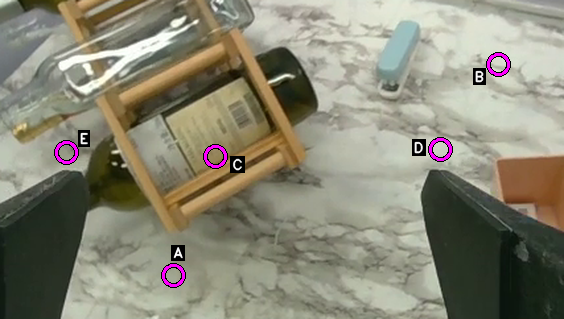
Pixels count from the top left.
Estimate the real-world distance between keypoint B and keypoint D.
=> 0.146 m.
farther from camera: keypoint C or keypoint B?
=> Keypoint B.
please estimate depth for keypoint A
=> 0.623 m.
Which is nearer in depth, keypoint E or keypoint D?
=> Keypoint D.
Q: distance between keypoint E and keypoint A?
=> 0.256 m.
